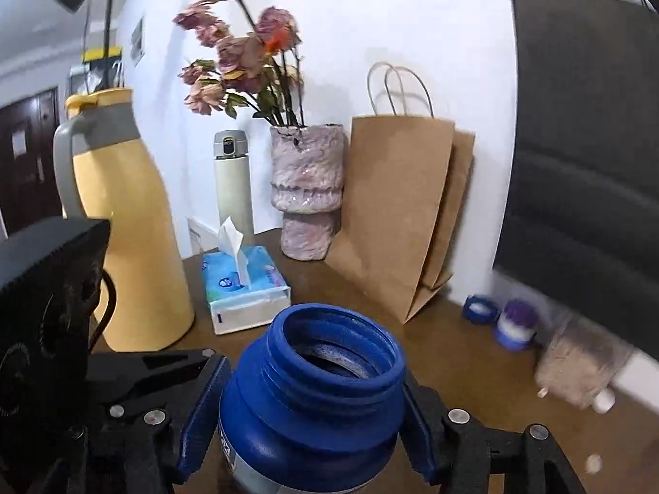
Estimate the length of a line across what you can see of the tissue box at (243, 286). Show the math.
Actual size ≈ 9.7 cm
Edge pixels: (206, 295), (283, 278)
Size in pixels = √((283 − 206)² + (295 − 278)²) = 79 px
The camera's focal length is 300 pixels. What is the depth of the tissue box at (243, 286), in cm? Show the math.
Distance = focal length × actual size ÷ size in pixels = 300 × 9.7 ÷ 79 = 36.8 cm
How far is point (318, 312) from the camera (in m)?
0.102
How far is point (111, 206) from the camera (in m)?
0.235
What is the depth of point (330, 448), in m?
0.071
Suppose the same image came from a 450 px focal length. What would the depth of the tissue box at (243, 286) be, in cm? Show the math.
Distance = focal length × actual size ÷ size in pixels = 450 × 9.7 ÷ 79 = 55.3 cm
